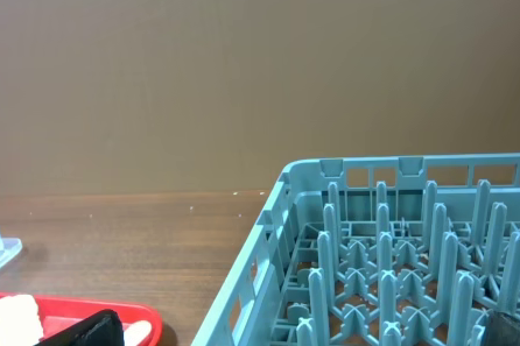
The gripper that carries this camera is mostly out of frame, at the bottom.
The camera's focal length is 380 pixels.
Question: What is the lateral distance, with direction, from the gripper tips to the red tray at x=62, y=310? (Unit: cm) Use a full sentence.
Answer: The off-center distance of the red tray from the gripper centerline is 25.2 cm to the left.

Question: What is the distance between the camera and the red tray? (Unit: cm) Use a full sentence.
Answer: The red tray appears at a camera distance of 39.0 cm.

